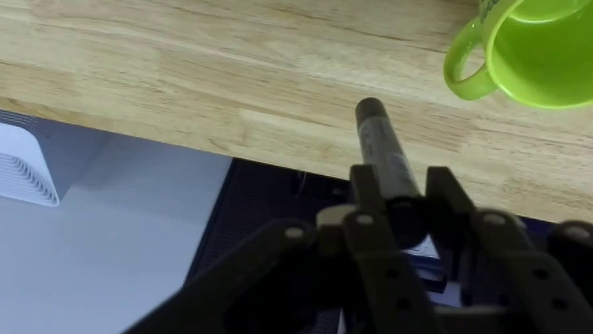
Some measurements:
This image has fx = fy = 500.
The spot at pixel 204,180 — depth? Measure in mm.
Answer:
The camera sees the spot at pixel 204,180 at a depth of 1141 mm.
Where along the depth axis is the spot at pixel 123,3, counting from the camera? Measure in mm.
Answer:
In this image, the depth of the spot at pixel 123,3 is roughly 400 mm.
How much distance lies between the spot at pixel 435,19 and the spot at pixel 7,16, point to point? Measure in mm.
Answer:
Between the spot at pixel 435,19 and the spot at pixel 7,16, the distance is 361 mm.
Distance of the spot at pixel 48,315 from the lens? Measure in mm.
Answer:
The spot at pixel 48,315 appears at a camera distance of 961 mm.
